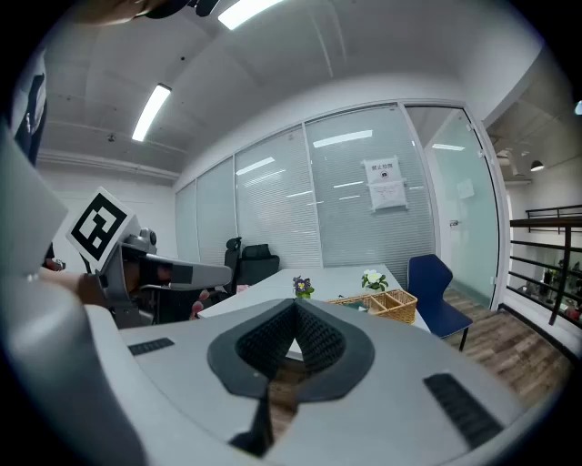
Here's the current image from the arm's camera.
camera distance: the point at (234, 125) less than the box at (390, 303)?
no

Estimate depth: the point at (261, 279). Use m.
1.355 meters

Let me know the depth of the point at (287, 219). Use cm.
146.7 centimeters

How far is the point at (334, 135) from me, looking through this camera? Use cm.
125.9 centimeters

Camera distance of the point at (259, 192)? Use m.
1.625 meters

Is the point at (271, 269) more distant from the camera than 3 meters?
no

